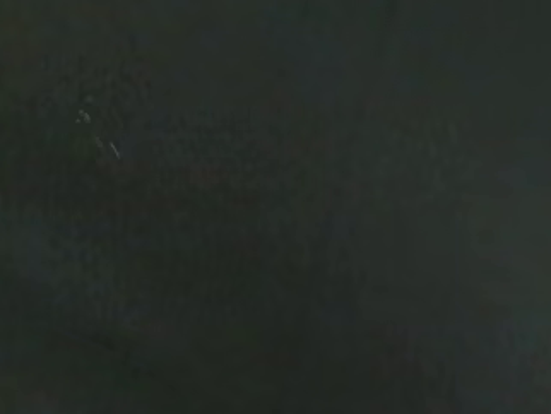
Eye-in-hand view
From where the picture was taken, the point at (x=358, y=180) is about 46.5 centimeters away.
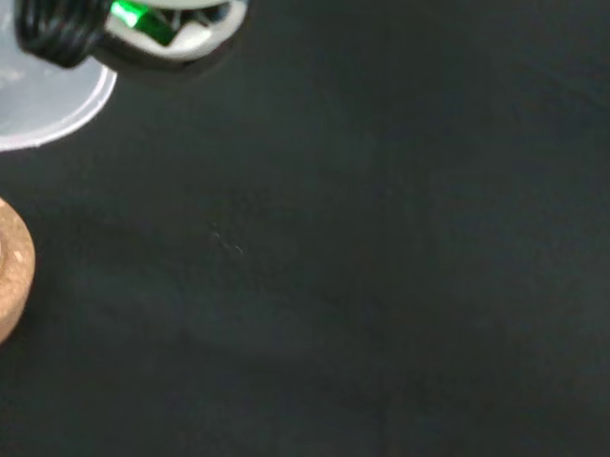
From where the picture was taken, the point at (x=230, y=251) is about 38.7 centimeters away.
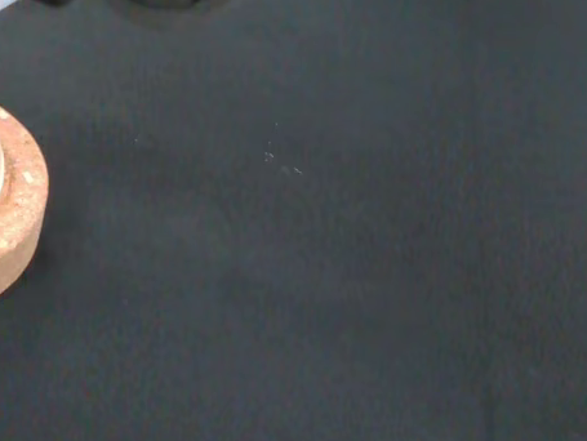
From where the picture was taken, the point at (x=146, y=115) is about 36.2 centimeters away.
